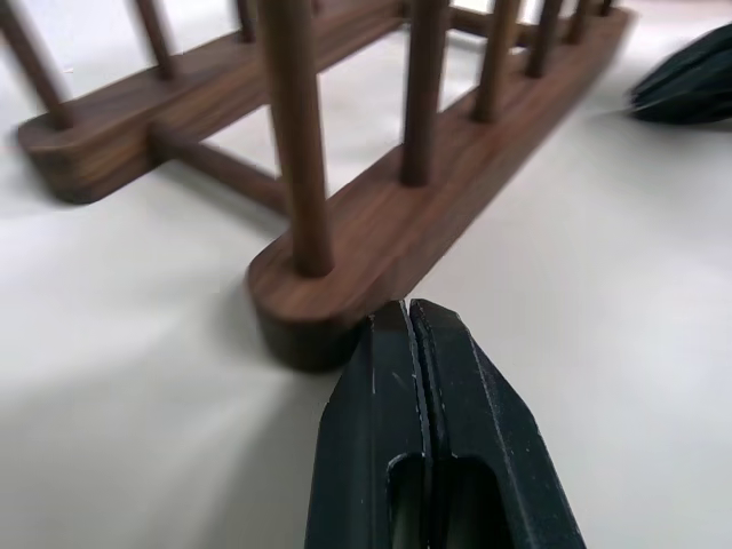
Q: Does pixel [222, 437] lie beyond 6 centimetres of the camera?
A: Yes
Q: Quick one: depth of pixel [430, 387]?
A: 6.7 centimetres
Q: Report the depth value at pixel [144, 350].
A: 9.7 centimetres
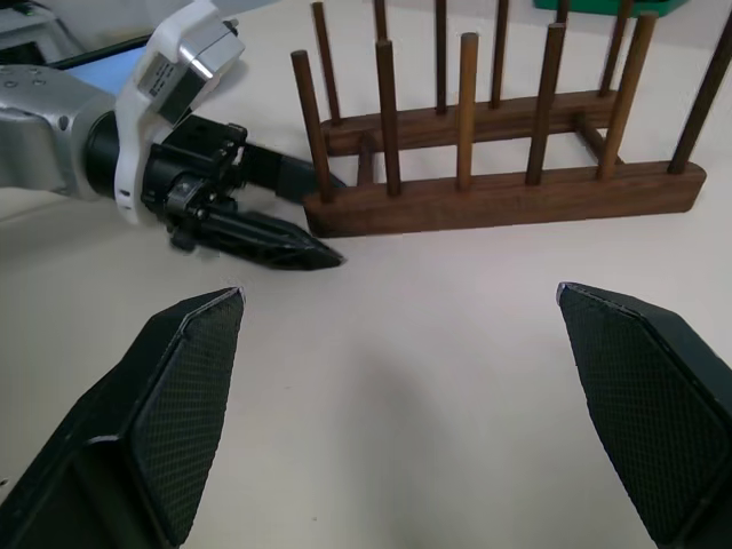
Q: Does pixel [124, 48] lie beyond 30 centimetres of the camera?
A: Yes
Q: Quick one: depth of pixel [69, 100]?
A: 22.2 centimetres
Q: Report the depth value at pixel [659, 336].
A: 7.0 centimetres
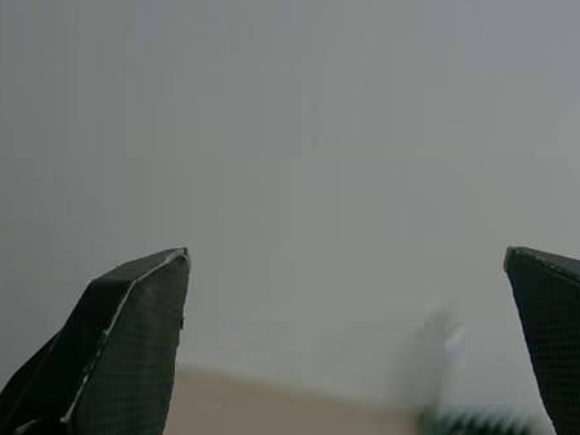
Q: Does pixel [136, 305] lie beyond 10 centimetres of the camera?
A: No
Q: Quick one: depth of pixel [84, 339]?
A: 6.5 centimetres
Q: Report the depth value at pixel [95, 309].
A: 7.0 centimetres
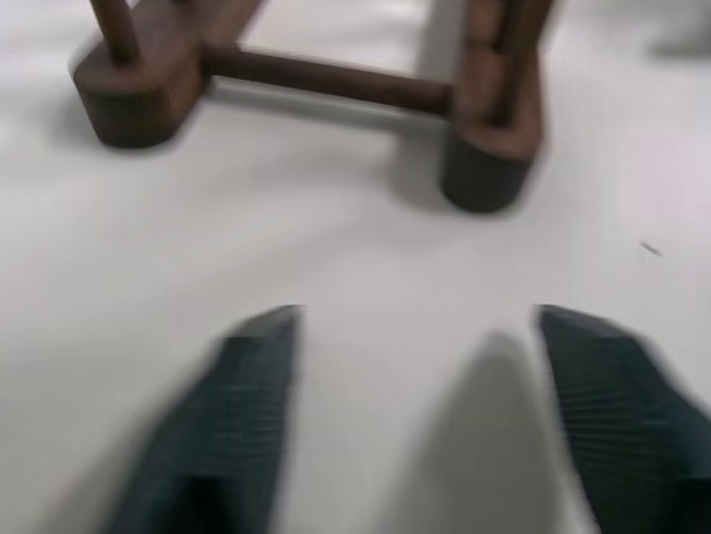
Q: Does pixel [529, 235] lie beyond 30 centimetres of the camera?
A: No
Q: Quick one: depth of pixel [277, 465]?
A: 9.1 centimetres
Q: Report the depth value at pixel [233, 119].
A: 14.2 centimetres
